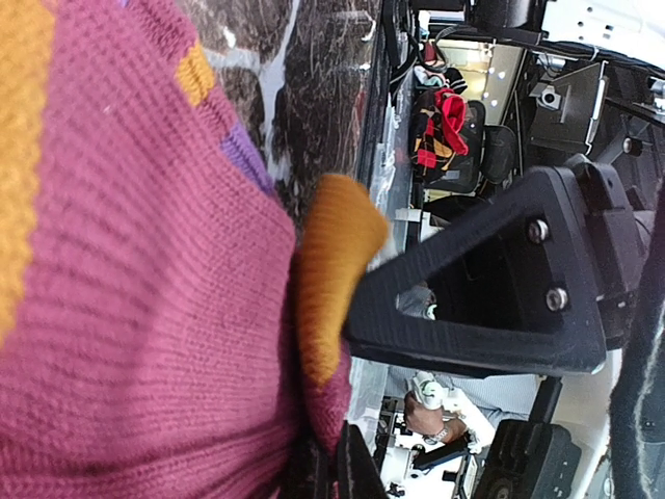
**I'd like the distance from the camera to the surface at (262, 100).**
It's 8.7 centimeters away.

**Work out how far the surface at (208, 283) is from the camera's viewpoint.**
The depth is 5.8 centimeters.

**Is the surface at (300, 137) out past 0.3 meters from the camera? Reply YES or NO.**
NO

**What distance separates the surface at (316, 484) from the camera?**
I'd estimate 6.1 centimeters.

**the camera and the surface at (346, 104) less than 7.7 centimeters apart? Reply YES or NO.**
NO

